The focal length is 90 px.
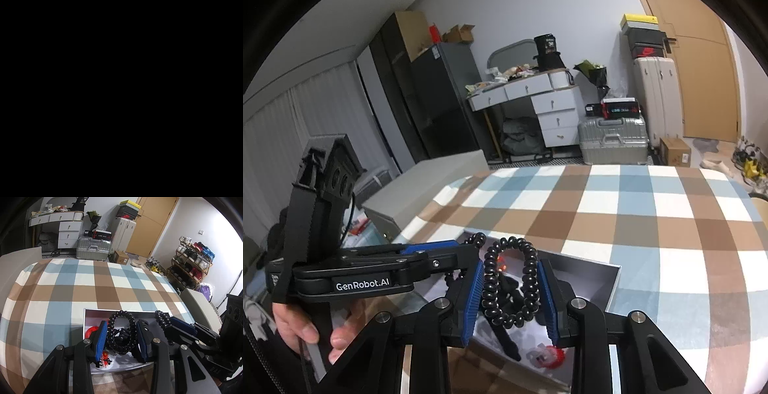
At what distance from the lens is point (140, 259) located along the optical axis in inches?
75.33

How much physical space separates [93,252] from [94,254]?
38 millimetres

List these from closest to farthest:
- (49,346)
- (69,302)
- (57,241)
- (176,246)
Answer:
(49,346) < (69,302) < (57,241) < (176,246)

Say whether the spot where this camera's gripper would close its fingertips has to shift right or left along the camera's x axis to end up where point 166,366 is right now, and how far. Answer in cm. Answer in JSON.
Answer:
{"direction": "right", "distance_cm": 3.0}

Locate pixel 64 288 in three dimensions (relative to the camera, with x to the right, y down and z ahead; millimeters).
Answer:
(-157, -33, 222)

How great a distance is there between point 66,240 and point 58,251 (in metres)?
0.237

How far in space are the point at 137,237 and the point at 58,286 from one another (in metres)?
2.100

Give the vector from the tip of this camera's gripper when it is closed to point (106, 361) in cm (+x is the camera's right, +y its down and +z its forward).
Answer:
(-2.6, 7.4, 0.8)

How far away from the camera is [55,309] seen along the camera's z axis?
0.174 meters

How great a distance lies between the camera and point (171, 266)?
4.922ft

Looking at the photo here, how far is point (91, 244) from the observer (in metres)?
1.023

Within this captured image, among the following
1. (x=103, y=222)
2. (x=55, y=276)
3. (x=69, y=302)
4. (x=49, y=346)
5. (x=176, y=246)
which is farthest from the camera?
(x=176, y=246)

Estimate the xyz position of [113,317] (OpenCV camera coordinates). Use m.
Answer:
(-0.012, 0.023, 0.127)

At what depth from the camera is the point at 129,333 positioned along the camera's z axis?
15.0 cm

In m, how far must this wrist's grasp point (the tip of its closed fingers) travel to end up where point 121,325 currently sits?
0.070

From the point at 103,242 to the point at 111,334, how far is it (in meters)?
1.260

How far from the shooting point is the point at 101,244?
1066 mm

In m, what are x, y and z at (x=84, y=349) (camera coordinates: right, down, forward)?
(-0.030, 0.040, 0.064)

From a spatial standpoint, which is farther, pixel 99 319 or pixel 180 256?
pixel 180 256

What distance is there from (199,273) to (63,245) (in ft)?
6.872

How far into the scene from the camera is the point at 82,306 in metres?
0.207

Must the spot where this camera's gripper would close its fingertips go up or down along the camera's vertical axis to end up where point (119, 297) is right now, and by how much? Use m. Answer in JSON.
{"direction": "up", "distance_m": 0.045}

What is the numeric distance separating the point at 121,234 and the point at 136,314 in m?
1.450

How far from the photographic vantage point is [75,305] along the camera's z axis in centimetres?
20.2

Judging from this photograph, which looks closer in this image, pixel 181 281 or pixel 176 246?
pixel 181 281

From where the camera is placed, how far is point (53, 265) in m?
0.265
